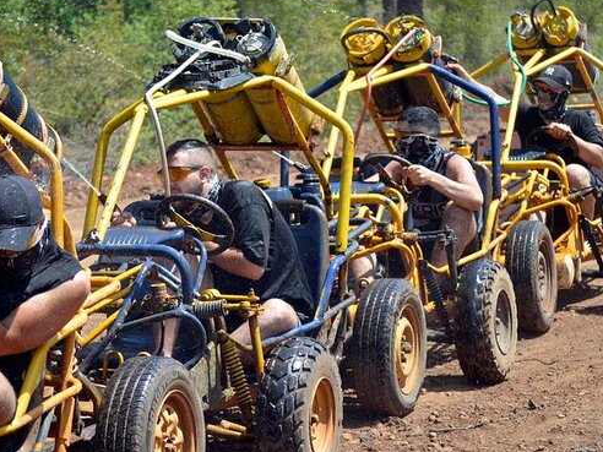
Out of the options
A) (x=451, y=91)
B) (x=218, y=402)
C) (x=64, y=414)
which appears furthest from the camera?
(x=451, y=91)

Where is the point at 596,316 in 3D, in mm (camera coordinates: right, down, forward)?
(2115, 651, 9877)

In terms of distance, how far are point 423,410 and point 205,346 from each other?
1.97 meters

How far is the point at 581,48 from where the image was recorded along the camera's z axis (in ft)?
35.6

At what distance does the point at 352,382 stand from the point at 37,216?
355 centimetres

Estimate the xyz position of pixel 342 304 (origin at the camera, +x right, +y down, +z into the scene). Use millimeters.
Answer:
(206, 394, 6880)

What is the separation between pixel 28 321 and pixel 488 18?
2230cm

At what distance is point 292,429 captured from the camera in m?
5.65

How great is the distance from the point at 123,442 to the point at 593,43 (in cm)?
2784

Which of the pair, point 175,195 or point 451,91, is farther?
point 451,91

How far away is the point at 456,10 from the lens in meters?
25.6

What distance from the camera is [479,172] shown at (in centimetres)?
879

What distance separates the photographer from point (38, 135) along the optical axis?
6.61 meters

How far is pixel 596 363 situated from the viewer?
8173 millimetres

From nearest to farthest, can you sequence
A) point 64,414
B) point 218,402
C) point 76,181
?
point 64,414 < point 218,402 < point 76,181

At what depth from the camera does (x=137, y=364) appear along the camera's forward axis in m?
5.11

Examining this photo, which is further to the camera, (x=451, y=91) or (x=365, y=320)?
(x=451, y=91)

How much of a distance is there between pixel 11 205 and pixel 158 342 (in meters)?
1.44

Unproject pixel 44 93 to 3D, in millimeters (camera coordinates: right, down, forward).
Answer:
(-3225, -1663, 17108)

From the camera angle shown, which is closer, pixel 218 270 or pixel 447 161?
pixel 218 270

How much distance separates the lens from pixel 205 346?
225 inches

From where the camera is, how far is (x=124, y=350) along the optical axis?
604 centimetres

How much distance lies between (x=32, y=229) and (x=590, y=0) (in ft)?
92.1
